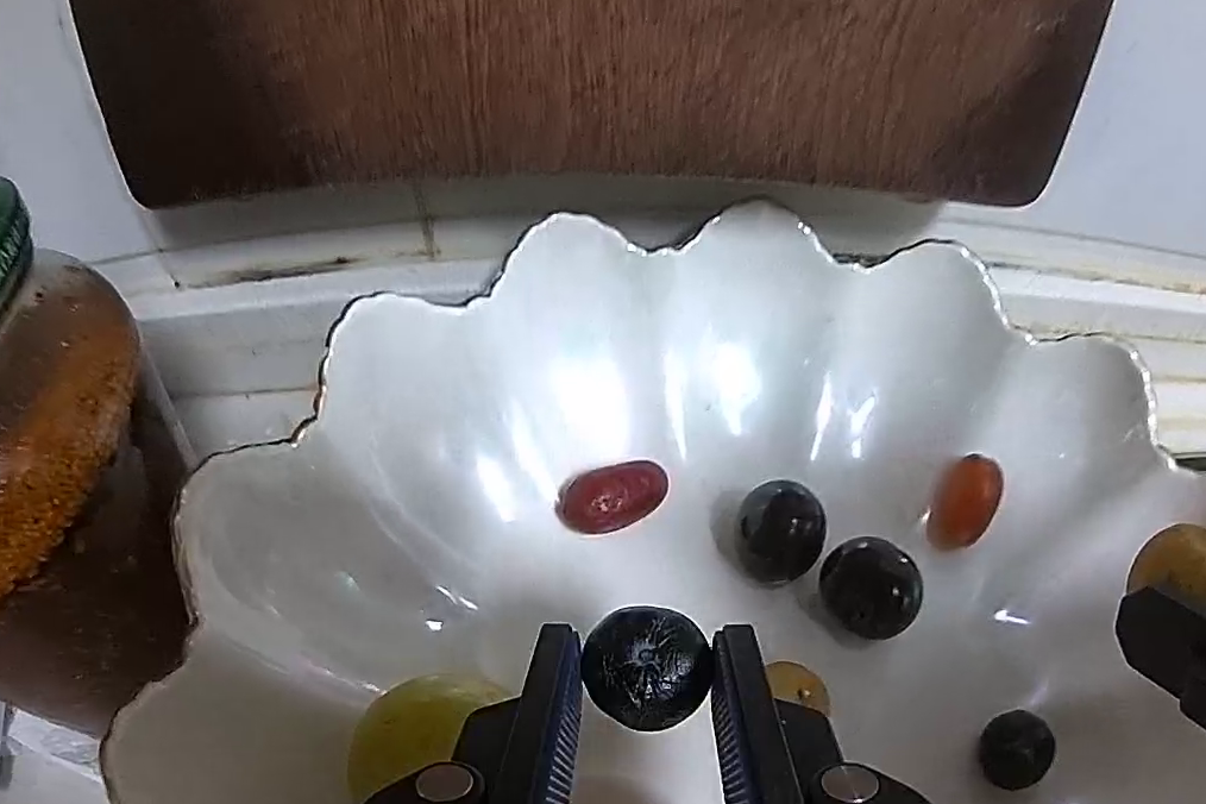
Can you tell whether the white scalloped bowl near (371, 551) is farther from the camera or closer to it than the dark wrinkled fruit near (642, 658)?
(A) farther (B) closer
A
From the yellow-green fruit near (412, 728), is the white scalloped bowl near (371, 551) down or up in the frame?
(A) down (B) up
B
Horizontally in the photo, is the path from the dark wrinkled fruit near (642, 658) to the yellow-green fruit near (412, 728) to the right or to the left?
(A) right (B) left
B
Pick the dark wrinkled fruit near (642, 658) as your reference: is the white scalloped bowl near (371, 551) to the left or to the right in the frame?
(A) left (B) right
A
Is the dark wrinkled fruit near (642, 658) narrow enough to fit between the fingers when they open to 52 mm?
(A) Yes (B) No
A
